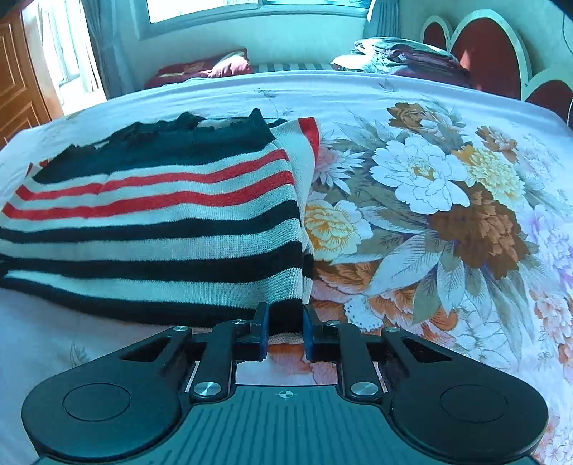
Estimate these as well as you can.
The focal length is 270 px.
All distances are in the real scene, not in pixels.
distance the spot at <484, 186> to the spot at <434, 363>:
0.287m
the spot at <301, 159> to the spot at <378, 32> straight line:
1.817m
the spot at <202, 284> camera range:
0.169m
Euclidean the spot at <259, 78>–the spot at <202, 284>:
0.450m
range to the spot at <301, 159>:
0.244m
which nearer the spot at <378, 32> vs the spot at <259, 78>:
The spot at <259, 78>
